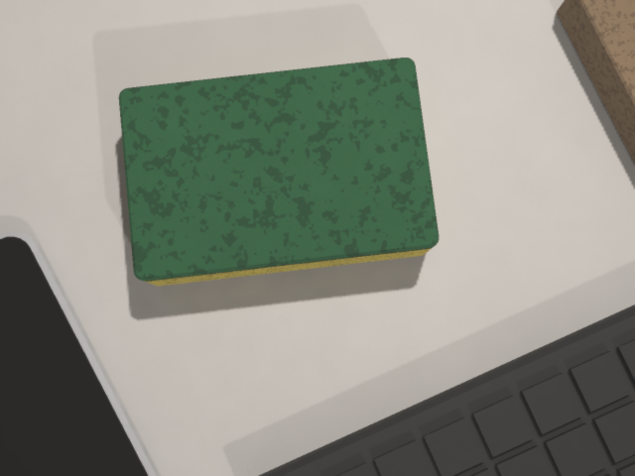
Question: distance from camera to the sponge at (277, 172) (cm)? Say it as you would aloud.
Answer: twenty-seven centimetres

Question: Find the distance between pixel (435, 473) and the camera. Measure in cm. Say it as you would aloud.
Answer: twenty-seven centimetres

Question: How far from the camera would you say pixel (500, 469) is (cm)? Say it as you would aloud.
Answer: twenty-seven centimetres

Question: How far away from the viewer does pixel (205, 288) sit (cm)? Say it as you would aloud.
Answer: thirty centimetres

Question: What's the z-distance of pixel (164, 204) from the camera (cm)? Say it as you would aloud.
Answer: twenty-seven centimetres

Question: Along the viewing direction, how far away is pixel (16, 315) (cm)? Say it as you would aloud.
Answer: twenty-nine centimetres

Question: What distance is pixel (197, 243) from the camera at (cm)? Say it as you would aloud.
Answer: twenty-seven centimetres

